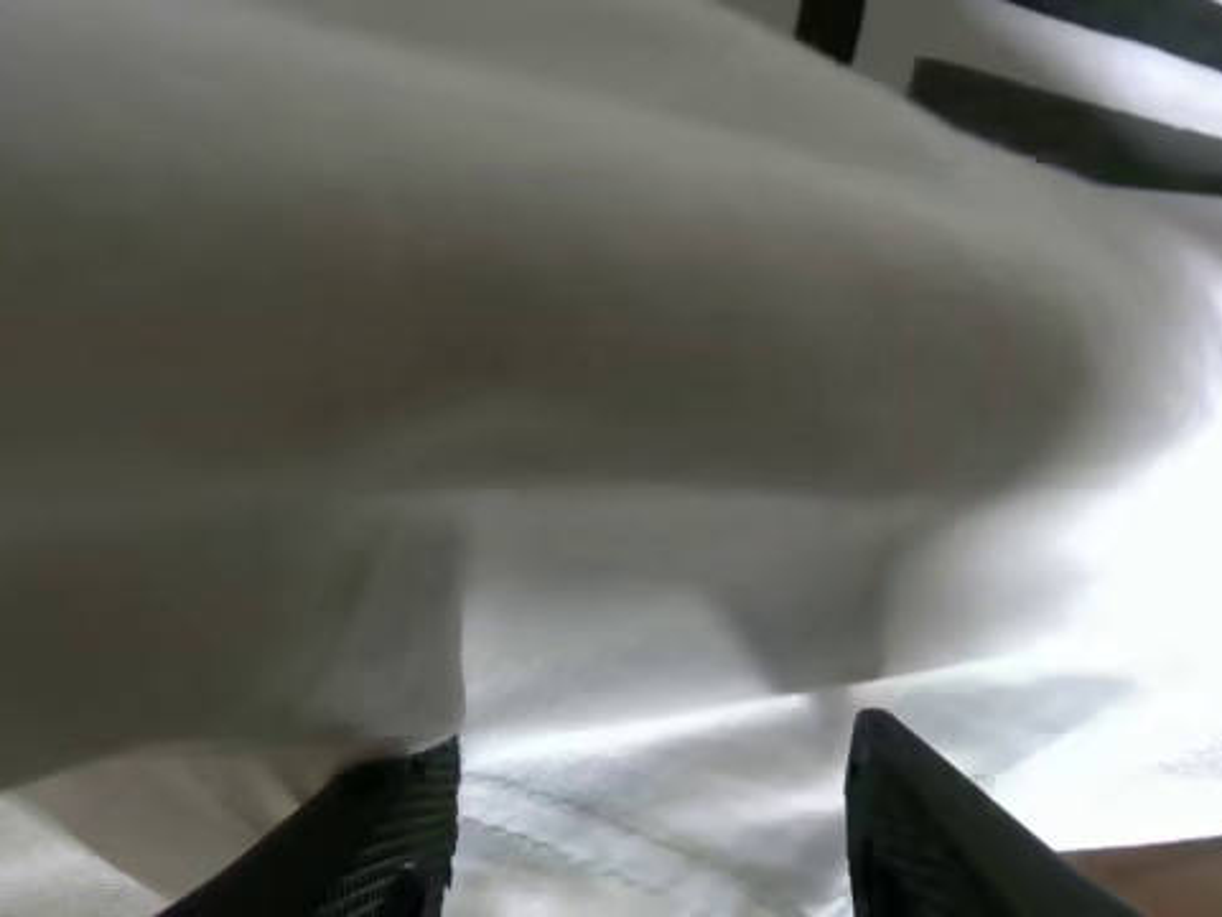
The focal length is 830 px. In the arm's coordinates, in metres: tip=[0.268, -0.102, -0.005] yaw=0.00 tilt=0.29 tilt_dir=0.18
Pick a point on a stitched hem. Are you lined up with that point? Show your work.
Stitched hem: at (630, 829)
Going straight down, the gripper lands at: (608, 700)
Error right in the picture ≈ 0.003 m
Error up in the picture ≈ -0.022 m
Picture right, in the arm's axes = (cos(yaw), sin(yaw)) = (cos(0.00), sin(0.00)) = (1.000, 0.000)
Picture up, in the arm's axes = (-sin(yaw), cos(yaw)) = (0.000, 1.000)
Move = error right · picture right + error up · picture up = 0.003 · (1.000, 0.000) + (-0.022) · (0.000, 1.000) = (0.003, -0.022) m
Goal = tip + move = (0.268, -0.102) + (0.003, -0.022) = (0.271, -0.124) m
Length of the move = √(0.003² + (-0.022)²) = 0.022 m
Lined up (within 0.02 m)? 0.022 ≥ 0.02, so no
